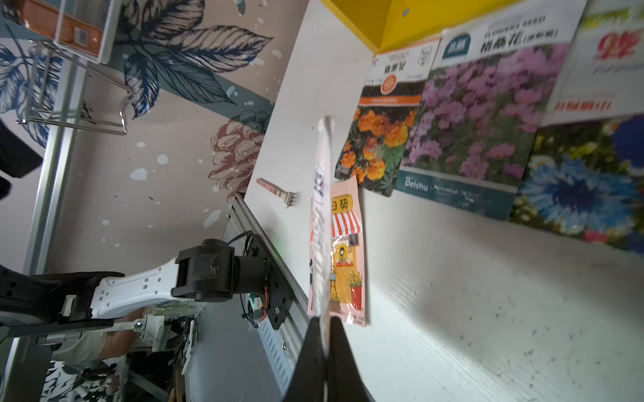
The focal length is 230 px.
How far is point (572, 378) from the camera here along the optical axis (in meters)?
0.140

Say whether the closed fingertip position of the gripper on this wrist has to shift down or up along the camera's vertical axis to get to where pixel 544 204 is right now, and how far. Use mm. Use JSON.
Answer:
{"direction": "up", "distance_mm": 47}

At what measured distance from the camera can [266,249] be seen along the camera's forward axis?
18.52 inches

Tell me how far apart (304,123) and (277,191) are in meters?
0.141

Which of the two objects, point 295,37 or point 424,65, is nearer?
point 424,65

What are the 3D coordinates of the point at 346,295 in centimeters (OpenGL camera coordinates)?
(3.0, -11.4, -28.5)

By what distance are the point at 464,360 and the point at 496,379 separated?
0.022m

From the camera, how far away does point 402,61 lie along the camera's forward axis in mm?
285

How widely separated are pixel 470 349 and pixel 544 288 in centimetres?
7.0

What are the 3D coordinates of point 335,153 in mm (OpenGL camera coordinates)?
(20, 67, -358)

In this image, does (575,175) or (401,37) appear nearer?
(575,175)

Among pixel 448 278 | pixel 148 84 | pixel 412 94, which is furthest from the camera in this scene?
pixel 148 84

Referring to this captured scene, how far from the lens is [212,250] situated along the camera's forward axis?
35.7 centimetres

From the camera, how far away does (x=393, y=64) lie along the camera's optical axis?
0.972ft

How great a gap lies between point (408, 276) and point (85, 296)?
0.518m

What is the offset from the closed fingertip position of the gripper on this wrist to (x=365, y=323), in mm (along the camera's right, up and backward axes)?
(48, -82, -162)

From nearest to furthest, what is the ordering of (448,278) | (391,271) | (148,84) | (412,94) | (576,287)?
(576,287), (448,278), (391,271), (412,94), (148,84)

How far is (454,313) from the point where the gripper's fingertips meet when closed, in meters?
0.156

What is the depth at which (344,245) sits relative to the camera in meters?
0.303

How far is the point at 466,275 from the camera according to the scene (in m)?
0.194

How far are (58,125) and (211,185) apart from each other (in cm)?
29.9

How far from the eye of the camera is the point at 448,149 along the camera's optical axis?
0.715ft

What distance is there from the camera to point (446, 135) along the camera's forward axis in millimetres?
222

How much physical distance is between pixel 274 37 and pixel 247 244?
1.648 ft

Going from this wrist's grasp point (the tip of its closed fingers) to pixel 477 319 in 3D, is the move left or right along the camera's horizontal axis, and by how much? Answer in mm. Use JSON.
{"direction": "right", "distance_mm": 124}

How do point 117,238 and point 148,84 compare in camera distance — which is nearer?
point 148,84

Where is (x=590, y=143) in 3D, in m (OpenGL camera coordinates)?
(0.179, 0.035, -0.150)
